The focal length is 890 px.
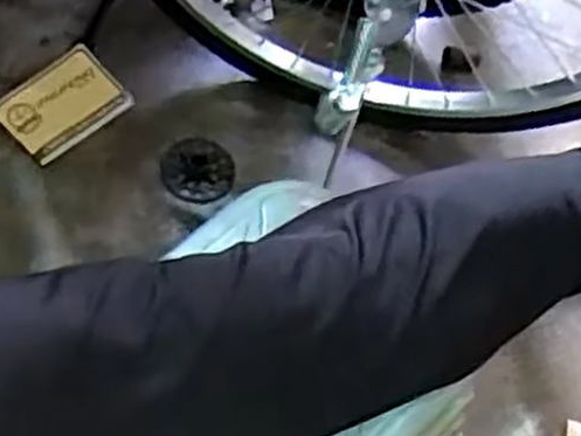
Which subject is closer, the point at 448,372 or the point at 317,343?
the point at 317,343

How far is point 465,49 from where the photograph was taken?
107.3cm

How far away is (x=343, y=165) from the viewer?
3.340 feet

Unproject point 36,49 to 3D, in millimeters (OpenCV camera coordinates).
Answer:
(-292, -194, 1013)

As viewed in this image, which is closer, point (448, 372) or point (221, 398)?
point (221, 398)

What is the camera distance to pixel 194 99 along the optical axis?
101.1 cm

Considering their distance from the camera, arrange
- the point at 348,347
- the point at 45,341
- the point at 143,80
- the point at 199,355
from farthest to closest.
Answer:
the point at 143,80
the point at 348,347
the point at 199,355
the point at 45,341

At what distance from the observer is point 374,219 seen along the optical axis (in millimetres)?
584

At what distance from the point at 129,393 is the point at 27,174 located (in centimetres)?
50.6

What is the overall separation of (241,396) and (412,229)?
15.8cm

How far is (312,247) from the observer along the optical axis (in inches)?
22.12

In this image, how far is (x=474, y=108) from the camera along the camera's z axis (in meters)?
0.96

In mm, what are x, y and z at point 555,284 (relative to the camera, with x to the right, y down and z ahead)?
(184, 47, 650)

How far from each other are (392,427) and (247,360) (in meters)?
0.14

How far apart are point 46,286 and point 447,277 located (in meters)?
0.25

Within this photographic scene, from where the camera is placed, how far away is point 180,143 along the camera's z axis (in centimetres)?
96.9

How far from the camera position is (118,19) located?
1.16m

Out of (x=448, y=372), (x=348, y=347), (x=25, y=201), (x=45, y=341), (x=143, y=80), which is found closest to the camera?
(x=45, y=341)

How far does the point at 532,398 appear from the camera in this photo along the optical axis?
2.854ft

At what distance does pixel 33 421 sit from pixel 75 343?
0.152 ft

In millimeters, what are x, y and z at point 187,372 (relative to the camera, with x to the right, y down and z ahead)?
(-57, 86, 489)

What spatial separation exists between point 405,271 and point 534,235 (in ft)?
0.36

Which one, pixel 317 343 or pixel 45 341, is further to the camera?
pixel 317 343
